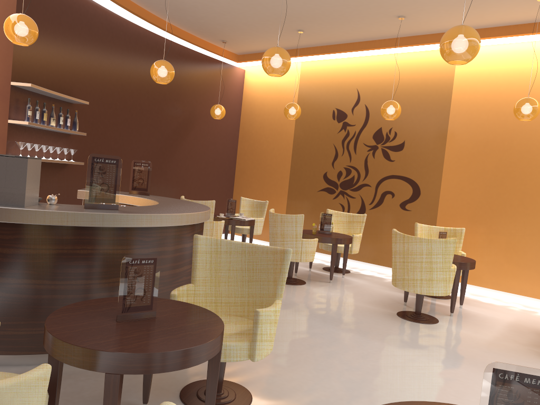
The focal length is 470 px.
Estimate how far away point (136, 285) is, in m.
2.369
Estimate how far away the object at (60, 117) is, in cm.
633.3
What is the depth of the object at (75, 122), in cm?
666.0
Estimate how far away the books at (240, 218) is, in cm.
826.7
